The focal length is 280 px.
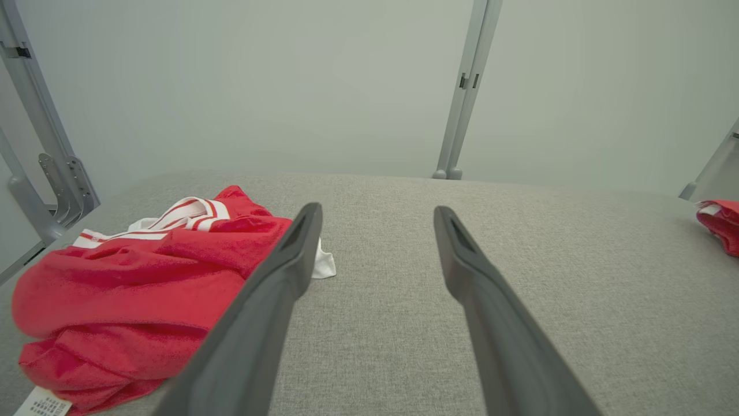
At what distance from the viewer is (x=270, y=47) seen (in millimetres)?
605

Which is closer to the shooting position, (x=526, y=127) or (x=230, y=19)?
(x=230, y=19)

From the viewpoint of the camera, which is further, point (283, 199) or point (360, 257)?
point (283, 199)

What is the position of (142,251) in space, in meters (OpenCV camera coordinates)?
(-0.148, 0.035, 0.180)

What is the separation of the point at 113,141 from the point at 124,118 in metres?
0.073

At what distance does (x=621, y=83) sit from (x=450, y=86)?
0.466m

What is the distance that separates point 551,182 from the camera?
2.789ft

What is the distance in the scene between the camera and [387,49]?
626mm

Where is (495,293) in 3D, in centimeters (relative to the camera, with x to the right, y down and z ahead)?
(3.1, 2.3, 6.8)

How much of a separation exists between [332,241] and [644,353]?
29.3cm

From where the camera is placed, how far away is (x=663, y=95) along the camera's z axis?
0.722 meters

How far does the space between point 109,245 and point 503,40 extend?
0.783 metres

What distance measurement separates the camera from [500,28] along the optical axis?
624mm

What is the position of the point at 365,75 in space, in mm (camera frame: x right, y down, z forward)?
(-7, -285, 649)

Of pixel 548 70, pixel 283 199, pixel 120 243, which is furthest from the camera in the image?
pixel 548 70

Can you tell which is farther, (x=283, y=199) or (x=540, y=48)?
(x=540, y=48)

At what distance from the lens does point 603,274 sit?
291mm

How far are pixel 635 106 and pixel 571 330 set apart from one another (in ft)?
2.750

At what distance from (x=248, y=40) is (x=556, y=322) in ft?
2.331

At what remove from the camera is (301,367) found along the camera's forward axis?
0.640ft

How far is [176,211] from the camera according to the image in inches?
10.23

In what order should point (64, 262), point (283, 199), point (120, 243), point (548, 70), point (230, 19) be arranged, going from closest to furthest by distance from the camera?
point (64, 262), point (120, 243), point (283, 199), point (230, 19), point (548, 70)

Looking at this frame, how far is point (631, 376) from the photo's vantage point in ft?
0.670
